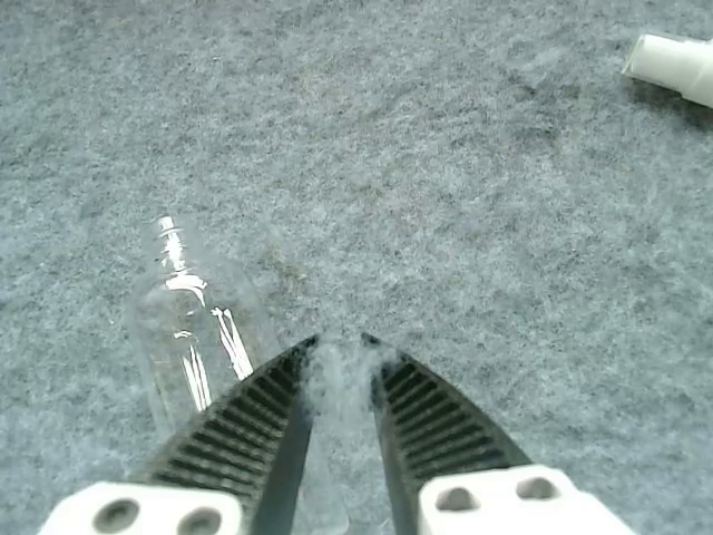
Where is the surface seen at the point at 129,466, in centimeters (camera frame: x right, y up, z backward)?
(-7.7, -6.8, -17.1)

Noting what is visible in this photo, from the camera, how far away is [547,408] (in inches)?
6.54

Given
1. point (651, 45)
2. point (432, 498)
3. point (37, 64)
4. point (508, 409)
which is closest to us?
point (432, 498)

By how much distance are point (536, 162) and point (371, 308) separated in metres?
0.09

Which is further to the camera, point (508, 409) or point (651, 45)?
point (651, 45)

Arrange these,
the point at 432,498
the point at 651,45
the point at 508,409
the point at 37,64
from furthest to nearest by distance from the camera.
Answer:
1. the point at 37,64
2. the point at 651,45
3. the point at 508,409
4. the point at 432,498

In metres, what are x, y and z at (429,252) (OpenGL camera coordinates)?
(0.027, 0.005, -0.186)

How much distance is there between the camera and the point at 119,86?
0.22 metres

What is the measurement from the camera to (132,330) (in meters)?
0.19

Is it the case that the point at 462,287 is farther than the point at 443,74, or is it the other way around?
the point at 443,74

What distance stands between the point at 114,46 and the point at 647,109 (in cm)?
22.9

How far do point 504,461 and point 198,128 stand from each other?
0.18 metres

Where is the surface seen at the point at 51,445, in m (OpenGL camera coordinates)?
(-0.106, -0.063, -0.176)

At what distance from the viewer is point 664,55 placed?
7.39 inches

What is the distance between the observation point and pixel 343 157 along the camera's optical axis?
20.1 cm

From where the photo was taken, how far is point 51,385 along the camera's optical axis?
18.2 centimetres

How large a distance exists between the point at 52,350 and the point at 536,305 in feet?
0.58

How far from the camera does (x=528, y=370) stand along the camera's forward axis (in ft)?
0.56

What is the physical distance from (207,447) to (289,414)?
1.8 centimetres

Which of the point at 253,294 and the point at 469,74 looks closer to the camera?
the point at 253,294

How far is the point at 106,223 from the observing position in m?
0.20

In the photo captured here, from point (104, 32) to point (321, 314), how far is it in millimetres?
169

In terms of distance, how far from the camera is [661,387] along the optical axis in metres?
0.17
